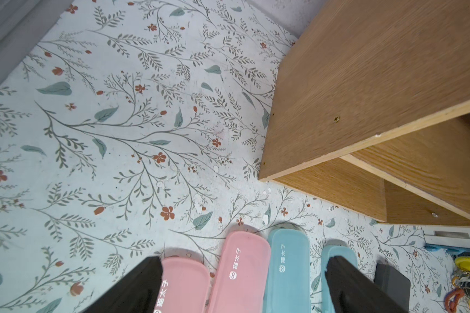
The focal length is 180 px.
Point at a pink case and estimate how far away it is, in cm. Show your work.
Pixel: (237, 294)
Edges: (215, 278), (265, 286)
Apparent span = √((265 − 215)² + (286 − 278)²) = 51 px
Real span ≈ 7.3 cm
Depth = focal length × real span ÷ apparent span = 180 × 7.3 ÷ 51 = 25.8 cm
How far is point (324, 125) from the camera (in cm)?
19.9
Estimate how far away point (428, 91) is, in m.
0.116
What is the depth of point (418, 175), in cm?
21.3
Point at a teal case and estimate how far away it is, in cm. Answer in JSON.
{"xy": [286, 312], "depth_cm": 26.9}
